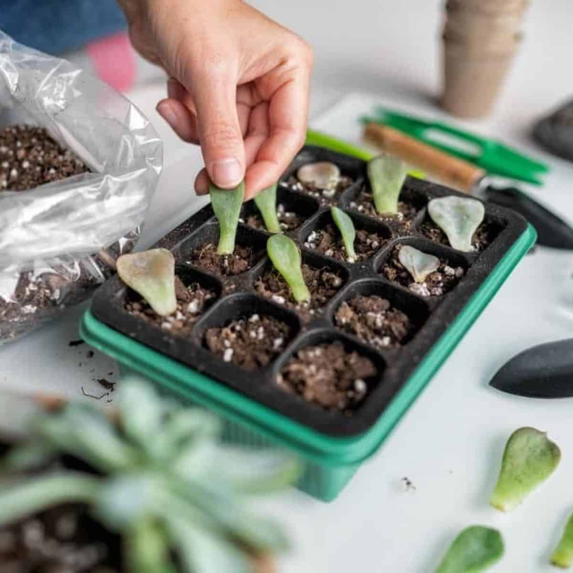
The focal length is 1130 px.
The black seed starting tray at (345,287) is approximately 13 cm in width.
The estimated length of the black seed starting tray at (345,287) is 19 cm.
